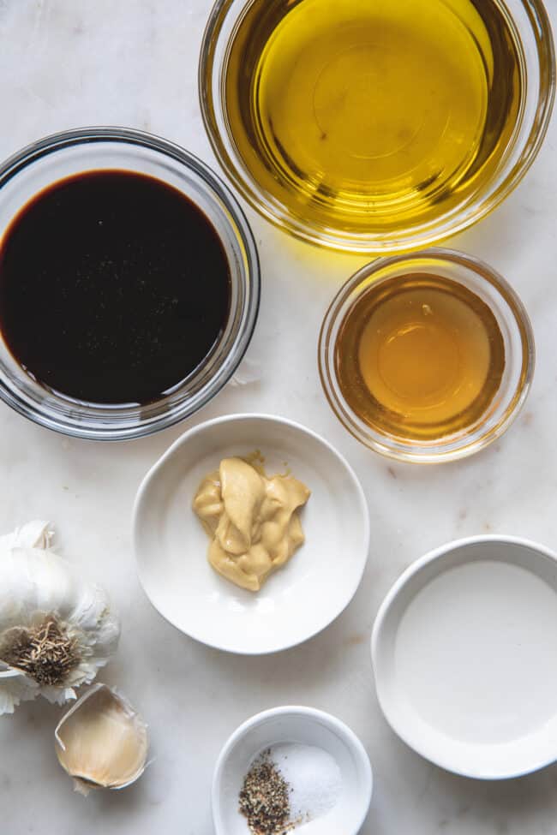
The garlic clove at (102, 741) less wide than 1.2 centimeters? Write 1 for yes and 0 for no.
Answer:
0
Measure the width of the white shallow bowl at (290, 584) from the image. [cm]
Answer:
About 7.1 centimeters, judging by the image.
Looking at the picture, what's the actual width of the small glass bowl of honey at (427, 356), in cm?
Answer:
The small glass bowl of honey at (427, 356): about 6.5 centimeters.
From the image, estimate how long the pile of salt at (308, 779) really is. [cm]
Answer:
Best guess, 2.4 centimeters.
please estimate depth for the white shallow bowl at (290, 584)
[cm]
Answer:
That's 35.9 centimeters.
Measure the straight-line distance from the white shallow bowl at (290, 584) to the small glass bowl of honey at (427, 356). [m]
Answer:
My estimate is 0.081 meters.
